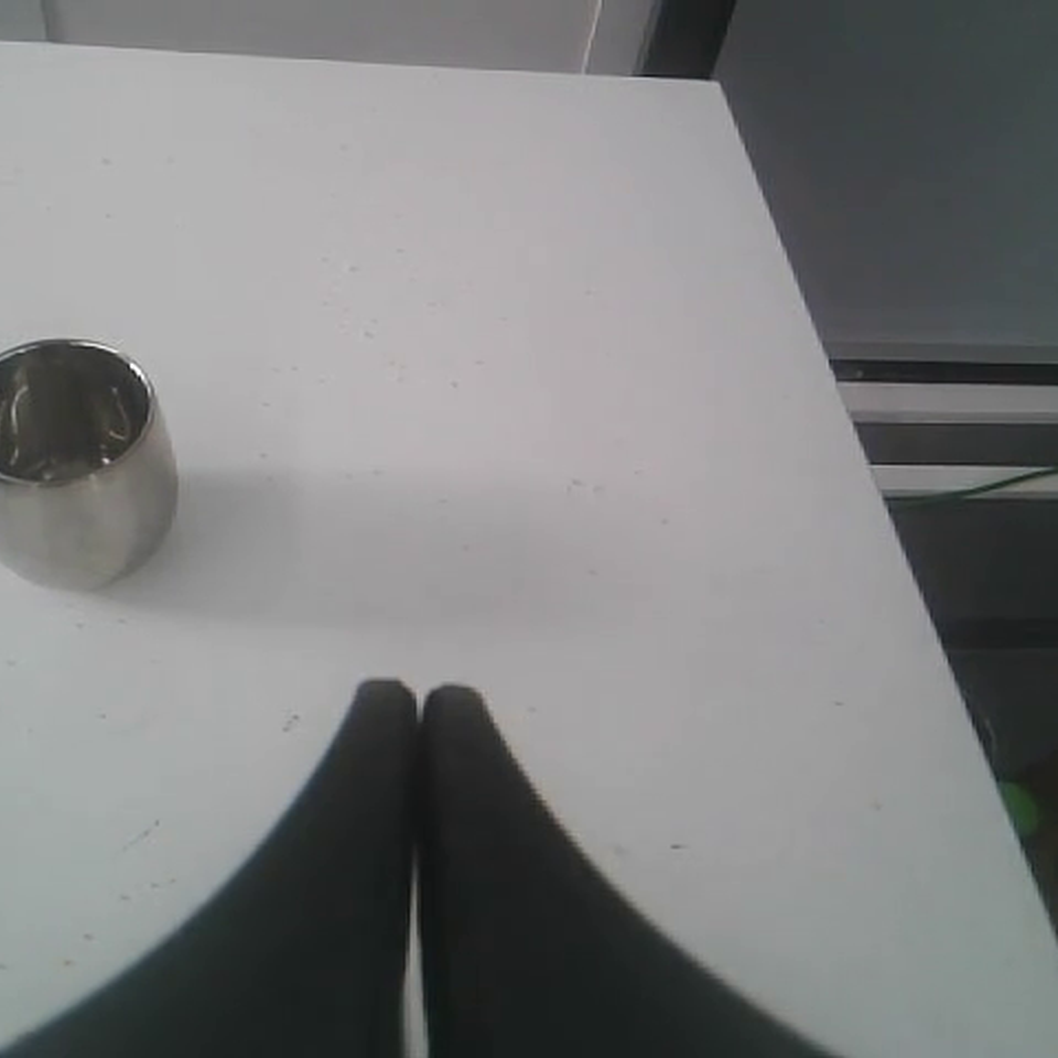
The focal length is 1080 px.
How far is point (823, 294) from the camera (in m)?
1.265
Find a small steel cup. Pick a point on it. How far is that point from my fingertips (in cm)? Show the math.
Where the fingertips would meet: pixel (415, 772), depth ≈ 12.0 cm
Small steel cup: pixel (58, 424), depth ≈ 41.6 cm
Ahead = object depth - fingertip depth = 41.6 - 12.0 = 29.6 cm
Right of the fingertips ≈ -13.8 cm
Down from the fingertips ≈ -5.4 cm
Total distance = sqrt(ahead^2 + right^2 + down^2) = sqrt(29.6^2 + (-13.8)^2 + (-5.4)^2) = 33.1 cm
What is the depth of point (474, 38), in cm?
108.0
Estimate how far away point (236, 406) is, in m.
0.486
